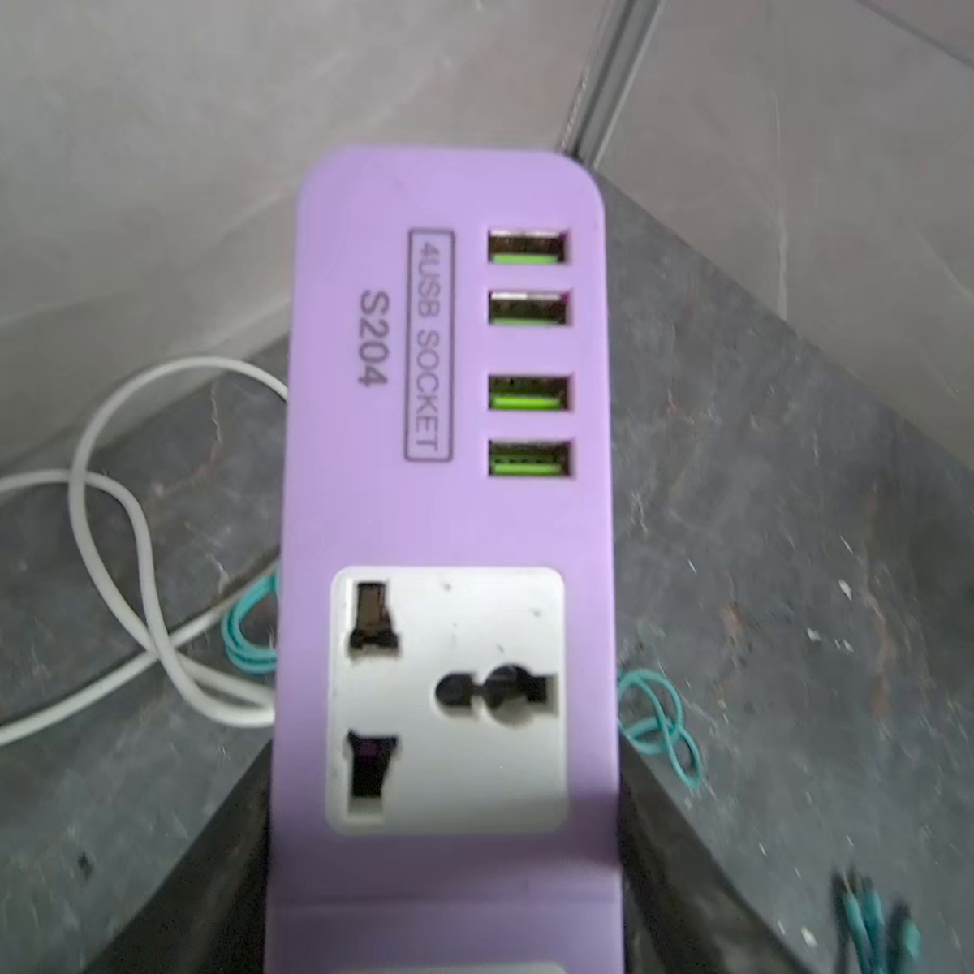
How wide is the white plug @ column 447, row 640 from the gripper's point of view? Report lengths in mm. 33mm.
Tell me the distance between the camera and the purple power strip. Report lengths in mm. 78mm.
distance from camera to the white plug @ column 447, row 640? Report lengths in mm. 77mm.
